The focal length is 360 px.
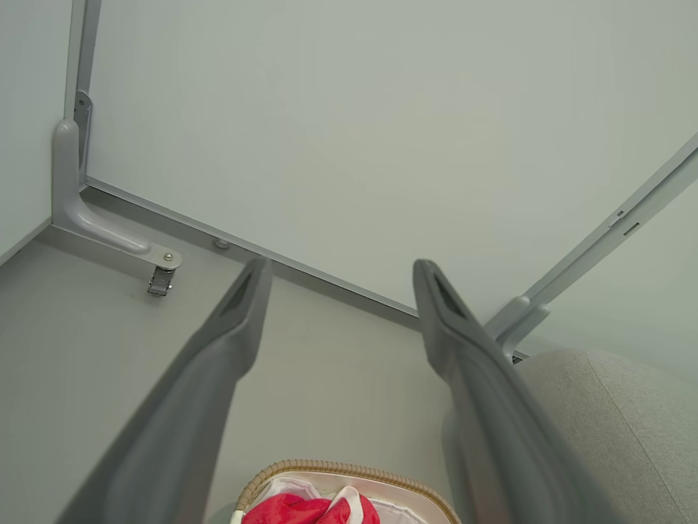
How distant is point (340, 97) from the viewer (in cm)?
54.0

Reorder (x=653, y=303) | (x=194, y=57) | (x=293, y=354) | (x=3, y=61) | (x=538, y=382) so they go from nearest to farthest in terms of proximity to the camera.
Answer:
1. (x=3, y=61)
2. (x=194, y=57)
3. (x=538, y=382)
4. (x=293, y=354)
5. (x=653, y=303)

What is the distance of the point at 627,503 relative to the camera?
0.42 metres

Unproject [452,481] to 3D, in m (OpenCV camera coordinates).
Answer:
(0.182, 0.386, 0.644)

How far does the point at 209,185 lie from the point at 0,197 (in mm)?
294

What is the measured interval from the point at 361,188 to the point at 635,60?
1.455 feet

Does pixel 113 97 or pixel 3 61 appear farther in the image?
pixel 113 97

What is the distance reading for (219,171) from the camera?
608mm

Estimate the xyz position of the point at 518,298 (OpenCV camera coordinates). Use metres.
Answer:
(0.377, 0.082, 0.821)

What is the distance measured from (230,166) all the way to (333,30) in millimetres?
268

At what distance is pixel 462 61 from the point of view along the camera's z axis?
51.3 centimetres

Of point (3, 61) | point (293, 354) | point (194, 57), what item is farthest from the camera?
point (293, 354)

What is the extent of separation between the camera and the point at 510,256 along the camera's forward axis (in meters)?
0.75

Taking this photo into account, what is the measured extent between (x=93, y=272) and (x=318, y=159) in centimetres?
42.2

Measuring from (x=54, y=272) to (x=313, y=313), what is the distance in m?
0.46

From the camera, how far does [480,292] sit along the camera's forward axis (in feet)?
2.66

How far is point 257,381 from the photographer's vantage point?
0.59m

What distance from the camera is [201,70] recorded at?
50.4 centimetres

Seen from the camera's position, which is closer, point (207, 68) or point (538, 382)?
point (207, 68)

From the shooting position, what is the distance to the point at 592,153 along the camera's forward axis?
61.7 cm

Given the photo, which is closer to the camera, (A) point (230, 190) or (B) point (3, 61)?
(B) point (3, 61)

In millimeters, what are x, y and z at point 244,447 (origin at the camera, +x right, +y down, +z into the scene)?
(-151, 269, 516)

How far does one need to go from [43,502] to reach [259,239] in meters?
0.48
